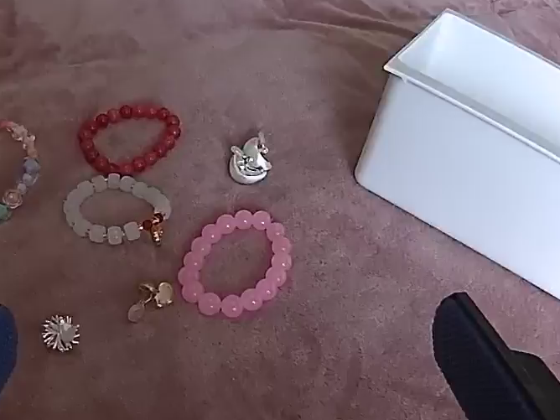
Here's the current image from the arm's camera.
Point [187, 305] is 0 centimetres above the bed.
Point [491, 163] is 7 centimetres above the bed.
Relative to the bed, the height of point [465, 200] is 3 centimetres.
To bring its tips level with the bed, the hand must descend 13 centimetres.
